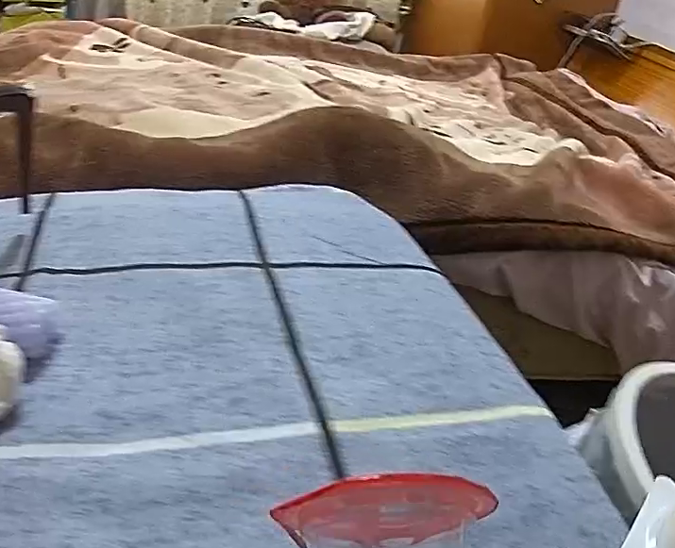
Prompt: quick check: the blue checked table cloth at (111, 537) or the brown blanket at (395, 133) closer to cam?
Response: The blue checked table cloth.

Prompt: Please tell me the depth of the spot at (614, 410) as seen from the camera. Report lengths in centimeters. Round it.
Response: ~32 cm.

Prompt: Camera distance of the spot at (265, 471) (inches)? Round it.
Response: ~9 in.

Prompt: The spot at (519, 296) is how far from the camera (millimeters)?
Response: ~722 mm.

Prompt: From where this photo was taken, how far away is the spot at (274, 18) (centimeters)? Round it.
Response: ~240 cm.

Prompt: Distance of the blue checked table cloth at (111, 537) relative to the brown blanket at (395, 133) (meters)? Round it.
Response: ~0.61 m.

